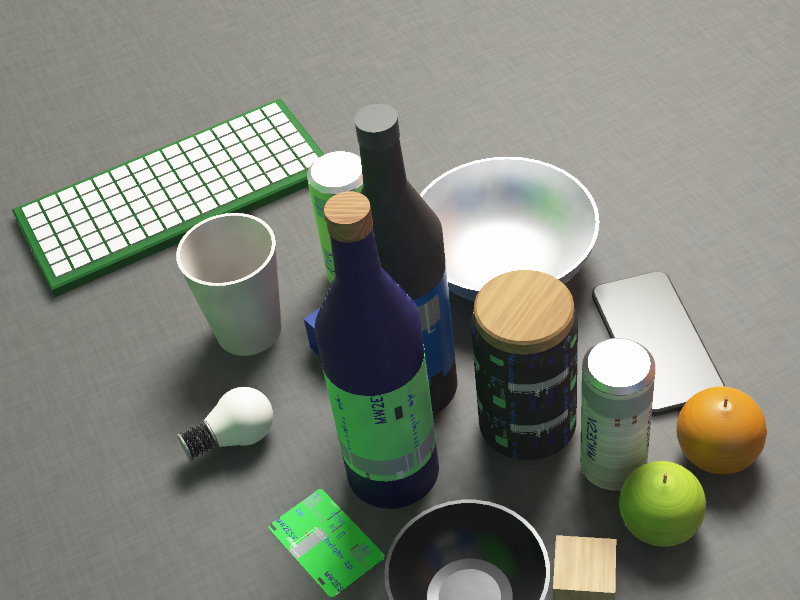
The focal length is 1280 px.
Q1. The spot at (219, 413) — depth? Give it in cm. Just the number.
A1. 105.1

Q2. Give the depth of the phone near (661, 331) relative to the camera. Give it in cm. Just the number.
A2. 110.7

Q3. What's the depth to the can near (615, 411)? Give it in cm. Just the number.
A3. 93.2

Q4. Is the bottle near (374, 366) or the cup near (229, 258) the nearer one?
A4. bottle

Q5. Say the depth of the spot at (536, 100). Give it in cm. Just the number.
A5. 133.8

Q6. Judge whether the spot at (309, 423) lies more than 80cm away from the camera.
A6. yes

